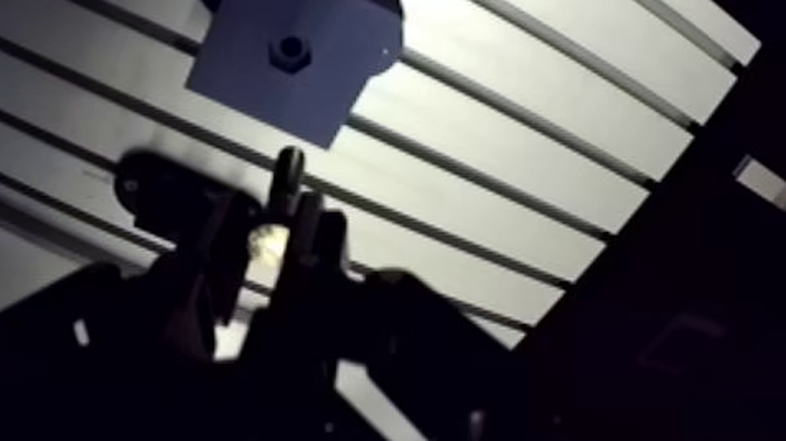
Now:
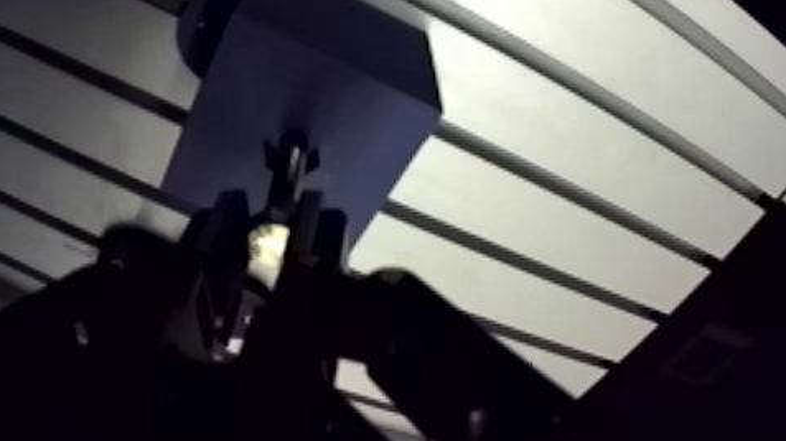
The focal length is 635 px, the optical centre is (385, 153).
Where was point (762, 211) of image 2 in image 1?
[691, 137]
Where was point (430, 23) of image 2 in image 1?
out of view
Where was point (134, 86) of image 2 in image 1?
[154, 23]
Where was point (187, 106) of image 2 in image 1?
[199, 39]
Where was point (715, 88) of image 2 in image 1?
[639, 24]
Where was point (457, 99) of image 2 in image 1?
[420, 31]
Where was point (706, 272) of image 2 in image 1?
[645, 193]
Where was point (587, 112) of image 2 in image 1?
[529, 43]
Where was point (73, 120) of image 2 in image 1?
[99, 55]
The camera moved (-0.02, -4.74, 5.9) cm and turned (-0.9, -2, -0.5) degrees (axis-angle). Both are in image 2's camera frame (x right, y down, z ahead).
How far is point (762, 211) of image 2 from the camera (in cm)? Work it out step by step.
Same point in image 1: (691, 137)
Lens distortion: too large to triangulate
Depth ≈ 31.6 cm
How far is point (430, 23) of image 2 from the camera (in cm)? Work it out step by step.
Same point in image 1: out of view, so can't triangulate
Depth ≈ 26.0 cm
